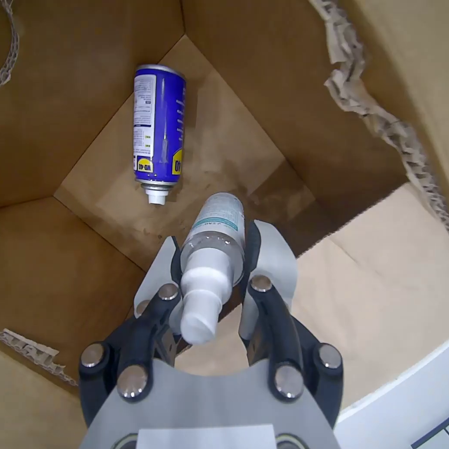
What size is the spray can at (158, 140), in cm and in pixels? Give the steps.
Actual size ~ 12.6 cm
Endpoints: (158, 203), (160, 65)
Size in the image = sqrt((160 - 158)**2 + (203 - 65)**2) = 138 px
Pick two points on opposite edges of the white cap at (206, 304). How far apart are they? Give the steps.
Actual size ~ 4.2 cm
Endpoints: (206, 342), (207, 248)
Size in the image = sqrt((207 - 206)**2 + (342 - 248)**2) = 94 px
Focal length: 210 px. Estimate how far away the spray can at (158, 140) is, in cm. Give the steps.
Depth = focal length * actual size / size in the image = 210 * 12.6 / 138 = 19.2 cm
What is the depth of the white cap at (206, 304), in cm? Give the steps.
Depth = focal length * actual size / size in the image = 210 * 4.2 / 94 = 9.4 cm
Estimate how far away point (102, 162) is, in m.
0.233
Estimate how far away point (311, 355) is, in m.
0.071
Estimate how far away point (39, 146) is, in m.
0.158
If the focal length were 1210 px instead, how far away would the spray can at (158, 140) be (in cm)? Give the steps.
Depth = focal length * actual size / size in the image = 1210 * 12.6 / 138 = 110.5 cm
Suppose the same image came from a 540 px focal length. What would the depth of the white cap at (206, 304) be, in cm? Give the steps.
Depth = focal length * actual size / size in the image = 540 * 4.2 / 94 = 24.1 cm
